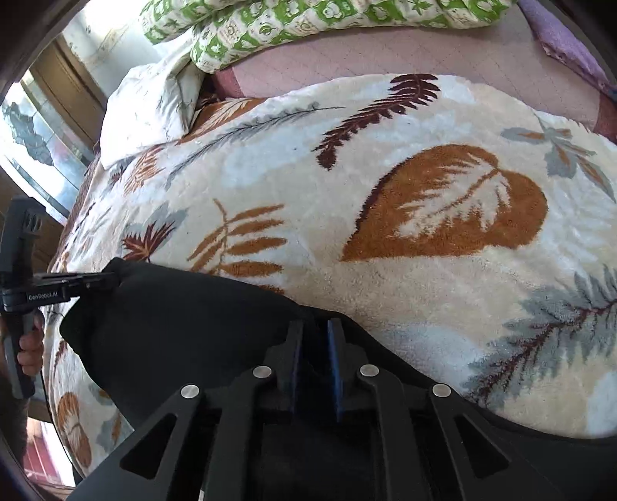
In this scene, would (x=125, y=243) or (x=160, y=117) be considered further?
(x=160, y=117)

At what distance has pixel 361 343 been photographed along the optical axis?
0.369ft

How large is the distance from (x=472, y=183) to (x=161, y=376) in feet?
0.856

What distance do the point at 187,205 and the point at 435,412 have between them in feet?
0.865

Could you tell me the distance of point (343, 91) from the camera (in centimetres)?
25.1

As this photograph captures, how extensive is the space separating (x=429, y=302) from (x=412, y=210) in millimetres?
61

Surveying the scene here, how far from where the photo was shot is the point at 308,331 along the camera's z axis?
0.391 ft

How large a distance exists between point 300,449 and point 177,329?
111 millimetres

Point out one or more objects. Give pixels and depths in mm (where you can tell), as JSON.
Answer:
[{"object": "white pillow", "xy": [150, 108], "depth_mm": 288}, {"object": "green patterned quilt", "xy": [308, 23]}, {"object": "pink sheet", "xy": [424, 58]}]

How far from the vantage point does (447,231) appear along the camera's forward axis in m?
0.127

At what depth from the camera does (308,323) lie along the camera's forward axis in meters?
0.123

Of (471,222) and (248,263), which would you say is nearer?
(471,222)

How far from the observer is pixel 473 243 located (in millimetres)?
119

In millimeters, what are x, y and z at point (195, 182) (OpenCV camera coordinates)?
(-139, -95, 240)

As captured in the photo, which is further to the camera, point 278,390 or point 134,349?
point 134,349

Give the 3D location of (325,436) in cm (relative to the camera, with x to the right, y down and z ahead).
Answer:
(0.5, 8.0, 8.9)

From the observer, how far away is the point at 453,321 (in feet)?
0.349

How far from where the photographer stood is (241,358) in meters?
0.121
